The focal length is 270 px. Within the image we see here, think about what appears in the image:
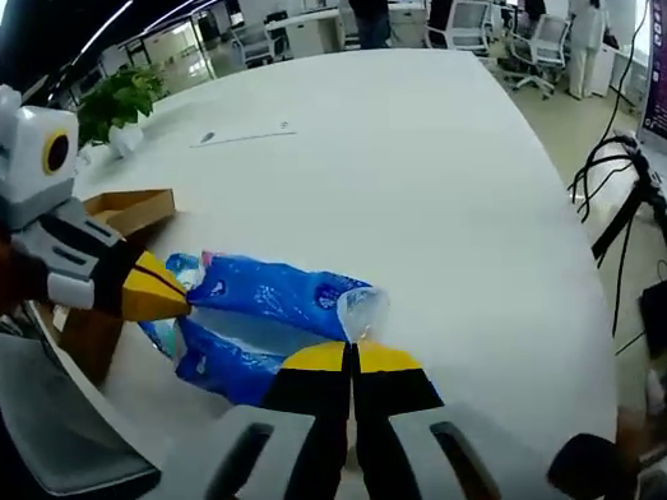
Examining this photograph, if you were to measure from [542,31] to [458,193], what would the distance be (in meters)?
2.785

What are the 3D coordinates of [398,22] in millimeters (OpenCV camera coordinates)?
(634, -2313, 1952)

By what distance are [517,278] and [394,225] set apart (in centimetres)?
15.0

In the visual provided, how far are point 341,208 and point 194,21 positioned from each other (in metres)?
6.411

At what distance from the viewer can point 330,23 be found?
237.0cm

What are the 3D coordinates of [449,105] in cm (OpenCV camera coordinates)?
(22.8, -28.3, 43.8)

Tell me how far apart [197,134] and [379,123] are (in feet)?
1.568

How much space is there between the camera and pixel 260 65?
284.1cm

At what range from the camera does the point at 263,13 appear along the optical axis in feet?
11.696

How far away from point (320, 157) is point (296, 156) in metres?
0.045

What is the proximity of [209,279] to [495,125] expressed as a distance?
1.600 feet

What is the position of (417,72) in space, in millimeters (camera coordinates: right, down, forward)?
(218, -465, 568)

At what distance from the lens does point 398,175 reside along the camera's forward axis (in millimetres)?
345

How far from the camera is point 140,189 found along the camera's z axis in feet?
1.657

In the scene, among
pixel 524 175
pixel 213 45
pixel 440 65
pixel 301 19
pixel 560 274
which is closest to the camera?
pixel 560 274

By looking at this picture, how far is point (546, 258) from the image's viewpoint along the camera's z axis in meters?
0.227

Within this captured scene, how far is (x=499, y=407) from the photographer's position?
16.6cm

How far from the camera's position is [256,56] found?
263.4 centimetres

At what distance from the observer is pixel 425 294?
0.802 ft

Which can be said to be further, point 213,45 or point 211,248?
point 213,45

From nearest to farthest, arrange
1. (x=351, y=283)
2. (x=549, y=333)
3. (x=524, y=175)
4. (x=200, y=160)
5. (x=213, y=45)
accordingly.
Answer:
(x=351, y=283) → (x=549, y=333) → (x=524, y=175) → (x=200, y=160) → (x=213, y=45)

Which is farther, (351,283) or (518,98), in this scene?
(518,98)

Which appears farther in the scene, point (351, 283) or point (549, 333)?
point (549, 333)
